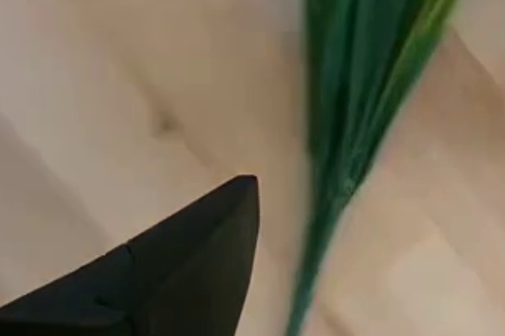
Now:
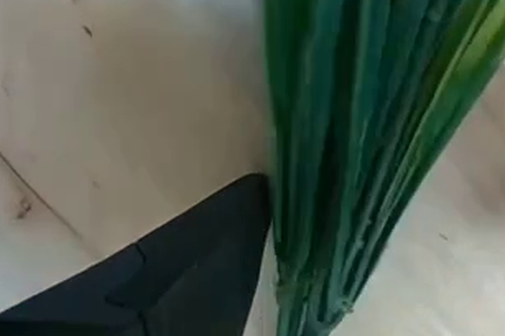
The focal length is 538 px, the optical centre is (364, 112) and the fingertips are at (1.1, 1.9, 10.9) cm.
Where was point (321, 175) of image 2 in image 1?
[336, 106]
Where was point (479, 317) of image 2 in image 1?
[451, 210]
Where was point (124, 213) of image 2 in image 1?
[222, 133]
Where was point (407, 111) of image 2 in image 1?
[384, 65]
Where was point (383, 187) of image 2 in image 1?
[371, 112]
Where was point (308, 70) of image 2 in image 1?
[334, 38]
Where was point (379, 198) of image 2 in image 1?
[369, 120]
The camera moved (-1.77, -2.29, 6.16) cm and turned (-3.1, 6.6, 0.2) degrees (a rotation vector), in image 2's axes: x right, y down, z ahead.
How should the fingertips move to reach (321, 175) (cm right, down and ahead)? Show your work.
In image 1: (336, 106)
Lens distortion: small
With the camera's turn undone = (336, 106) rotated by (3.1, -6.6, -0.2) degrees = (273, 77)
Parallax in y = 77 - 175 = -98 px
Pixels from centre = 77 - 112 = -35 px
Depth = (focal length · move down - pixels from centre · move ahead) / parallax = (538 · (-2.29) - (-35) · 6.16) / (-98) = (-1232.02 - (-215.6)) / (-98) = -1016.42 / (-98) = 10.4 cm
Right of the camera = (x - centre x) · depth / focal length = (321 - 364) · 10.4 / 538 = -0.8 cm
Down from the camera = (y - centre y) · depth / focal length = (175 - 112) · 10.4 / 538 = 1.2 cm
Offset = (right, down, depth) - fingertips = (-0.8, 1.2, 10.4) - (1.1, 1.9, 10.9) = (-1.9, -0.7, -0.5) cm
Would closing now pinch that exact spot? yes
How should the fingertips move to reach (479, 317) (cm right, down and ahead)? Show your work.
In image 1: (451, 210)
Lens distortion: small
With the camera's turn undone = (451, 210) rotated by (3.1, -6.6, -0.2) degrees = (388, 179)
Parallax in y = 179 - 317 = -138 px
Pixels from centre = 179 - 112 = 67 px
Depth = (focal length · move down - pixels from centre · move ahead) / parallax = (538 · (-2.29) - 67 · 6.16) / (-138) = (-1232.02 - 412.72) / (-138) = -1644.74 / (-138) = 11.9 cm
Right of the camera = (x - centre x) · depth / focal length = (479 - 364) · 11.9 / 538 = 2.5 cm
Down from the camera = (y - centre y) · depth / focal length = (317 - 112) · 11.9 / 538 = 4.5 cm
Offset = (right, down, depth) - fingertips = (2.5, 4.5, 11.9) - (1.1, 1.9, 10.9) = (1.4, 2.6, 1.0) cm
Would closing now pinch that exact spot? no
